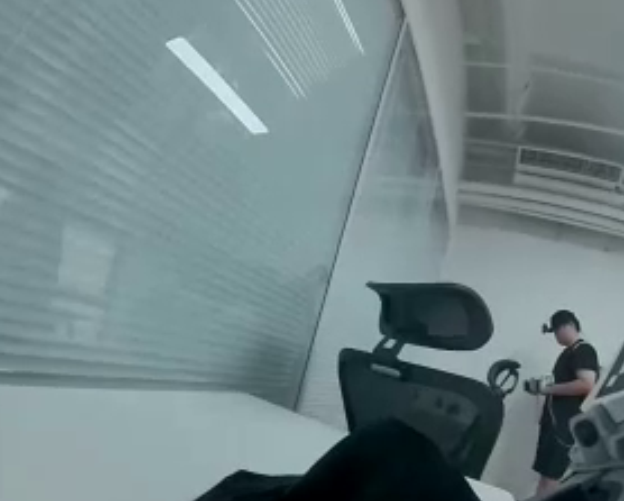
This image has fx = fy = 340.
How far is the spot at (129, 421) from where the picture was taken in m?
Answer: 0.34m
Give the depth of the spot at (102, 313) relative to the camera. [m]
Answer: 0.46m
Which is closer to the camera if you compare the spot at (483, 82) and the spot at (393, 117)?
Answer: the spot at (393, 117)
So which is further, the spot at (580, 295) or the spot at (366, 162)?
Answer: the spot at (580, 295)
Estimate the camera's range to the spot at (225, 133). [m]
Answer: 0.66m
